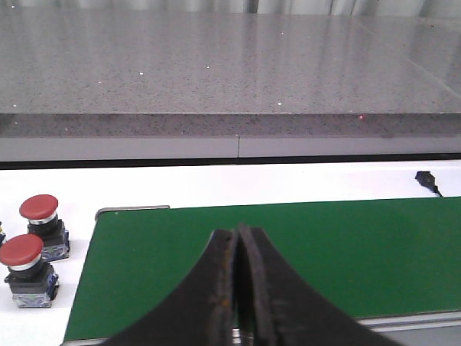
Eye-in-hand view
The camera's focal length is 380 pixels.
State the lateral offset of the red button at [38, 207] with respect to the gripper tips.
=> left 0.207 metres
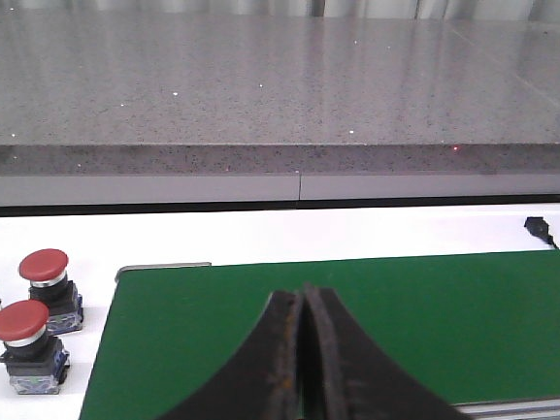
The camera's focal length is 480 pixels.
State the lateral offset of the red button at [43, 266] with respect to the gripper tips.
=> left 0.210 metres
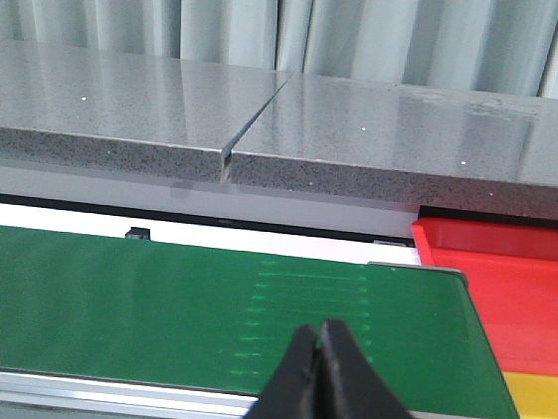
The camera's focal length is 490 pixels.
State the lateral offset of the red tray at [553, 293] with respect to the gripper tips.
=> right 0.240 metres
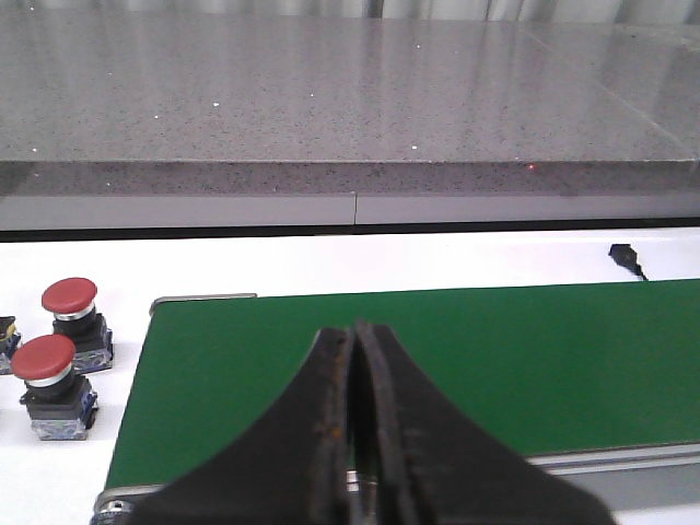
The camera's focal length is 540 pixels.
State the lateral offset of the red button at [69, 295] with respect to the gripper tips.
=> left 0.206 metres
